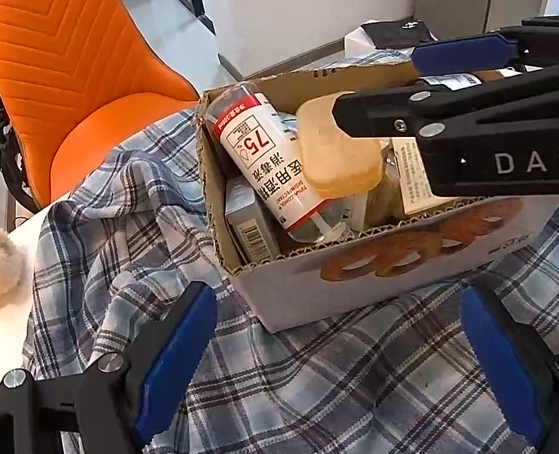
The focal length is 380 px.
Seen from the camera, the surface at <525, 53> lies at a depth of 13.0cm.
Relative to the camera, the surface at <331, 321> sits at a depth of 23.7cm.
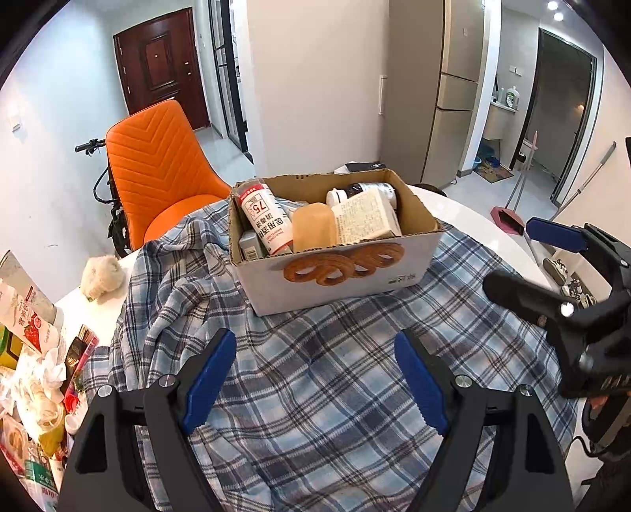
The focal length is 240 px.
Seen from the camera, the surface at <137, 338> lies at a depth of 23.4cm.
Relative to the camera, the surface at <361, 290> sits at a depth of 26.6cm.
